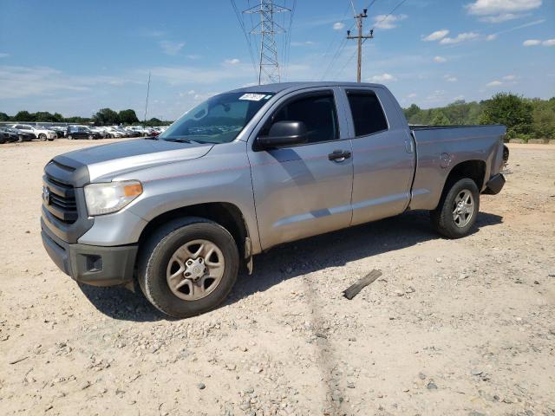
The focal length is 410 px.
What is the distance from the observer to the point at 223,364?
281 centimetres

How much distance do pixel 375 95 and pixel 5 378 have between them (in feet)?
13.8

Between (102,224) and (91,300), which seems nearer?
(102,224)

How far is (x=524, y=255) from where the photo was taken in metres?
4.76

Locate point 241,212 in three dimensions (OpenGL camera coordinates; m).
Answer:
(-0.31, -0.04, -3.53)

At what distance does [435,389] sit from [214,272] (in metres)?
1.87

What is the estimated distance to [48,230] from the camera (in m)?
3.47

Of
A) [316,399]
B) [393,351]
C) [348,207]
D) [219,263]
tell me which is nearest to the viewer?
[316,399]

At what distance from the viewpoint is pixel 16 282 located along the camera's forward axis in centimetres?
409

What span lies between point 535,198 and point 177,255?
7.32 meters

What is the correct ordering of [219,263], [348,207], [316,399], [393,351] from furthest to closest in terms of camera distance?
[348,207], [219,263], [393,351], [316,399]

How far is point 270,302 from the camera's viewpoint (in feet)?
12.1

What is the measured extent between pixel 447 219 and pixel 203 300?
335 centimetres

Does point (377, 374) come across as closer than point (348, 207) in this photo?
Yes

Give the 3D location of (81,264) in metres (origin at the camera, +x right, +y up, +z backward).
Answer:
(-1.47, -0.42, -3.05)

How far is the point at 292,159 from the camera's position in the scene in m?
3.75

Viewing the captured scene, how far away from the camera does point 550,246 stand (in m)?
5.04

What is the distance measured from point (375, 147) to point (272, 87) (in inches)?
49.2

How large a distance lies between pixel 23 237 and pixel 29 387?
3.55 metres

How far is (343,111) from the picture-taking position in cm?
420

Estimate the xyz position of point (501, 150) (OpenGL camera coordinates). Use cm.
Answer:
(312, 80, -568)

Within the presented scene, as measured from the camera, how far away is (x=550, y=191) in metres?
8.30

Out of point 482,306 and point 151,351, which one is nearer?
point 151,351
